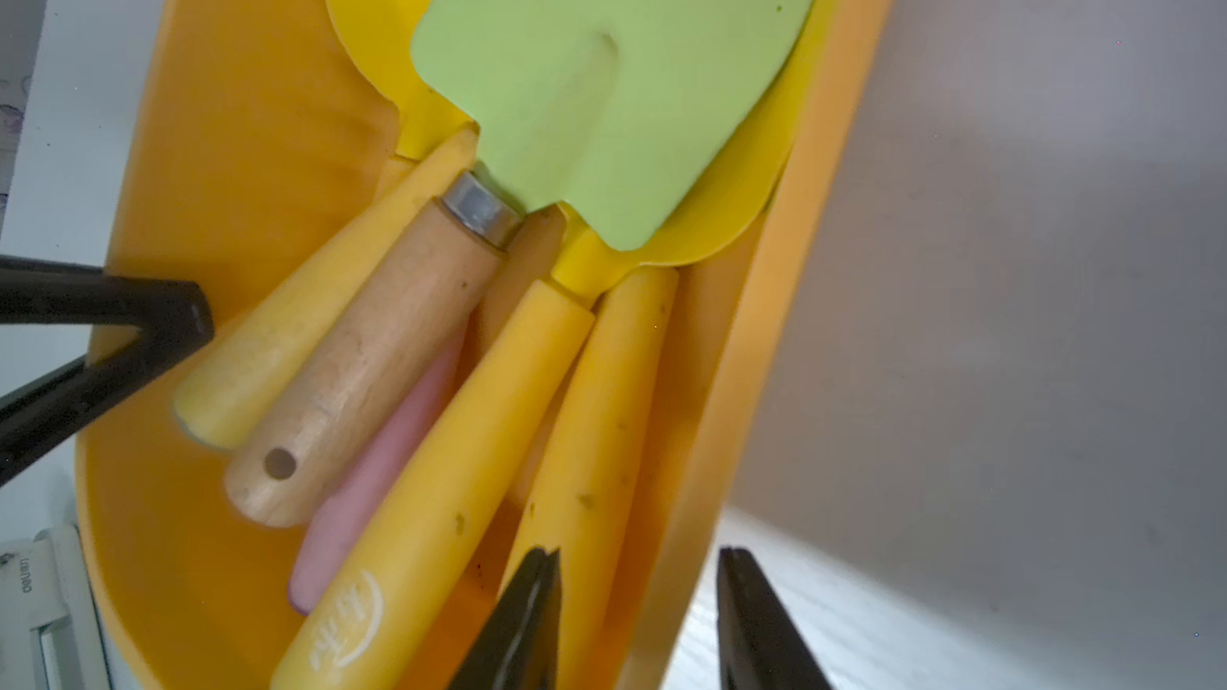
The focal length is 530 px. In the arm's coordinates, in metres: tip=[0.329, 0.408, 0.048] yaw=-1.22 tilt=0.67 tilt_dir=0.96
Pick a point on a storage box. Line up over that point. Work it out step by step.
Storage box: at (240, 136)
Spot straight below the gripper: (694, 508)
Gap right in the image: about -0.121 m
Gap up in the image: about 0.091 m
Image right, in the arm's axes = (cos(yaw), sin(yaw)) = (cos(-1.22), sin(-1.22)) = (0.344, -0.939)
Image up, in the arm's axes = (-sin(yaw), cos(yaw)) = (0.939, 0.344)
Move = gap right * image right + gap up * image up = -0.121 * (0.344, -0.939) + 0.091 * (0.939, 0.344) = (0.044, 0.145) m
Goal = tip + move = (0.329, 0.408) + (0.044, 0.145) = (0.373, 0.553) m
Length of the move = sqrt(0.044^2 + 0.145^2) = 0.152 m
Lined up to begin with (within 0.02 m)? 0.152 >= 0.02, so no
